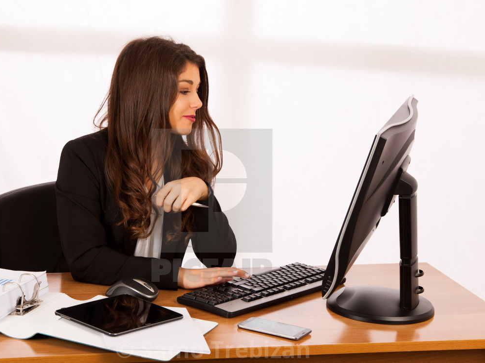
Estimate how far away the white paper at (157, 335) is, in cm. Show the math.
Opposite edges: (102, 334), (205, 339)
Physical size across the view ≈ 22.7 cm
Size in the image = √((205 − 102)² + (339 − 334)²) = 103 px
Focal length ≈ 1340 px
Depth = focal length × physical size / size in the image = 1340 × 22.7 / 103 = 295.3 cm
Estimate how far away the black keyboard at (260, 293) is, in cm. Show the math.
Opposite edges: (193, 307), (323, 269)
Physical size across the view ≈ 32.8 cm
Size in the image = √((323 − 193)² + (307 − 269)²) = 135 px
Depth = focal length × physical size / size in the image = 1340 × 32.8 / 135 = 325.6 cm
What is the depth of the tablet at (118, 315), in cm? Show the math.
Opposite edges: (55, 312), (182, 318)
Physical size across the view ≈ 29.0 cm
Size in the image = √((182 − 55)² + (318 − 312)²) = 127 px
Depth = focal length × physical size / size in the image = 1340 × 29.0 / 127 = 306.0 cm
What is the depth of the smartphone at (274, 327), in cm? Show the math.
Opposite edges: (242, 321), (305, 335)
Physical size across the view ≈ 14.9 cm
Size in the image = √((305 − 242)² + (335 − 321)²) = 65 px
Depth = focal length × physical size / size in the image = 1340 × 14.9 / 65 = 307.2 cm
